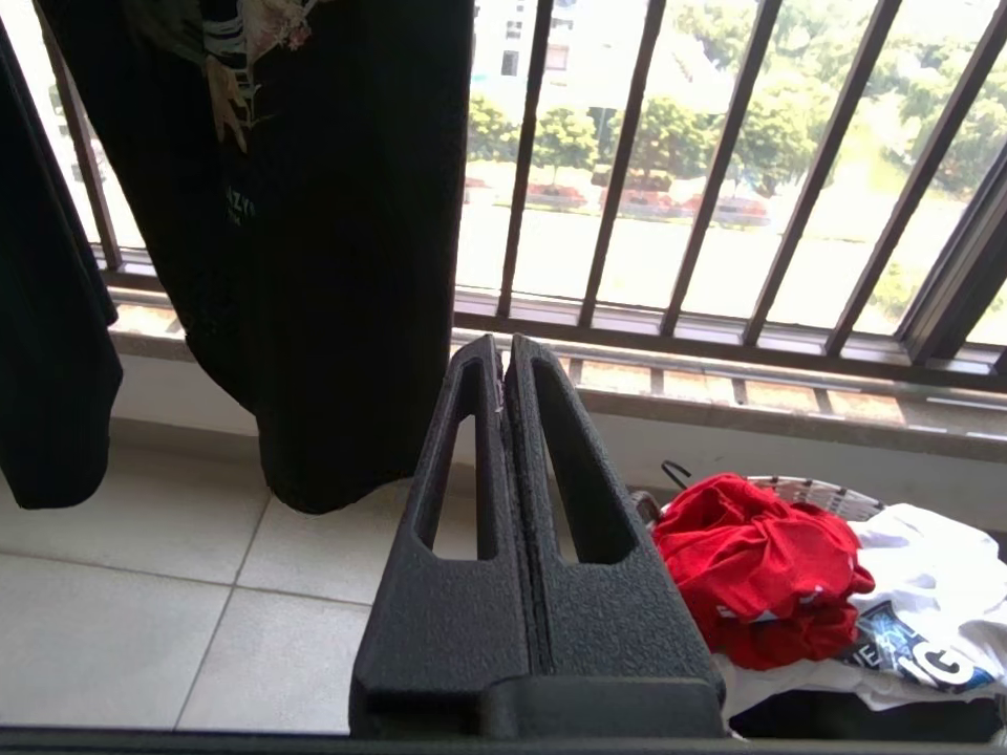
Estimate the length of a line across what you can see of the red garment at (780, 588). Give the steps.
True span: about 19.5 cm
Opposite edges: (721, 475), (817, 659)
Apparent span = sqrt((817 - 721)^2 + (659 - 475)^2) = 208 px
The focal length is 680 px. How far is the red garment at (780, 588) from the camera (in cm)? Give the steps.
Distance from the camera = focal length * true span / apparent span = 680 * 19.5 / 208 = 63.8 cm
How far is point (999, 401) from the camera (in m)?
1.04
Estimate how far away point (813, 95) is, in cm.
85.3
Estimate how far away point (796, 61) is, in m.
0.83
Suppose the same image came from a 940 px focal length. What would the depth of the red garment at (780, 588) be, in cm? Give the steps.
Distance from the camera = focal length * true span / apparent span = 940 * 19.5 / 208 = 88.1 cm
